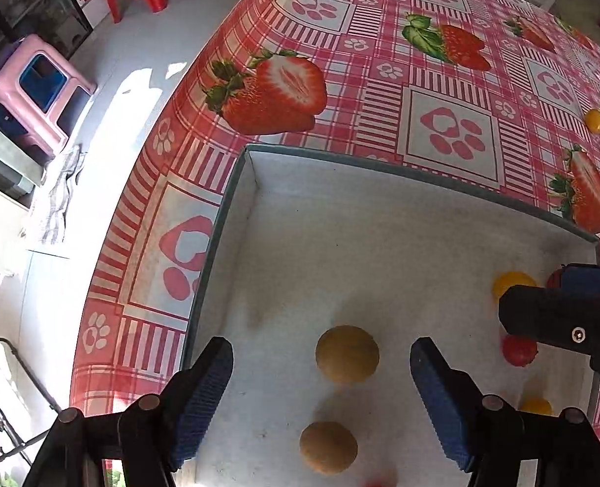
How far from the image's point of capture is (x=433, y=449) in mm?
115

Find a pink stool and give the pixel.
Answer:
[35,93]

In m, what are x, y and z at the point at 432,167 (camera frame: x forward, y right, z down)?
(0.166, 0.079, -0.046)

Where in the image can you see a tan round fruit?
(346, 354)

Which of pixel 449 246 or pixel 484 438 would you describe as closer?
pixel 484 438

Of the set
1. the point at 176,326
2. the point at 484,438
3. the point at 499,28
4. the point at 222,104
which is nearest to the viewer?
the point at 484,438

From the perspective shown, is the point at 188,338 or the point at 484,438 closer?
the point at 484,438

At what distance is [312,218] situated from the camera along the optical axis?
155mm

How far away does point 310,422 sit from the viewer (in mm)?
124

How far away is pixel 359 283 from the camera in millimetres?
144

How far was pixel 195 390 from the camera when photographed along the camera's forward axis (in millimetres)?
79

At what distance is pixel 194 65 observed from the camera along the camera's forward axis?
127mm

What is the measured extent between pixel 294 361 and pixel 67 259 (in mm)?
982

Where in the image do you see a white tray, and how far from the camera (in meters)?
[358,231], 0.152 meters

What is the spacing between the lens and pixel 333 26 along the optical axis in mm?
212

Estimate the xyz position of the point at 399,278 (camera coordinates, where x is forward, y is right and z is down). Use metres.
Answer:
(0.143, 0.049, 0.017)

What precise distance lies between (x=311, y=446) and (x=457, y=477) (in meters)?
0.087

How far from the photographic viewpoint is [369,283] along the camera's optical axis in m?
0.143

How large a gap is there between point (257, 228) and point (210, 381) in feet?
0.274

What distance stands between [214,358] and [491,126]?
0.735ft
